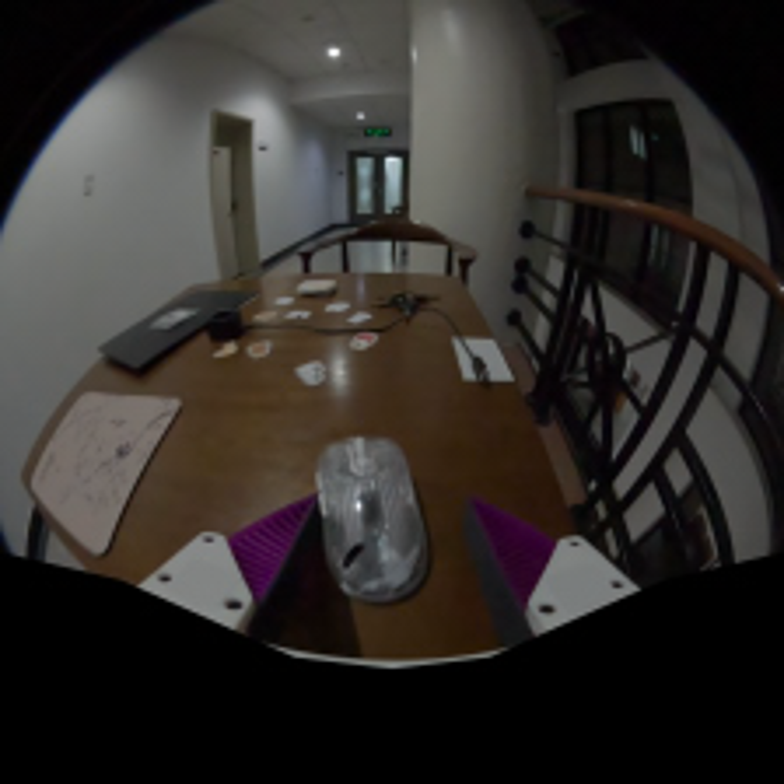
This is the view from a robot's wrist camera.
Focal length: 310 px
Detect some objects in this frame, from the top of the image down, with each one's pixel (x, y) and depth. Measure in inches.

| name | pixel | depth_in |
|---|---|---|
| wooden chair | [397, 229] | 47.6 |
| small sticker | [169, 320] | 18.1 |
| black power adapter | [222, 327] | 15.8 |
| black laptop | [166, 330] | 16.7 |
| small sticker | [362, 341] | 15.8 |
| small sticker | [264, 348] | 15.2 |
| small sticker | [225, 351] | 15.0 |
| white paper sheet | [498, 369] | 14.0 |
| small sticker | [313, 372] | 13.4 |

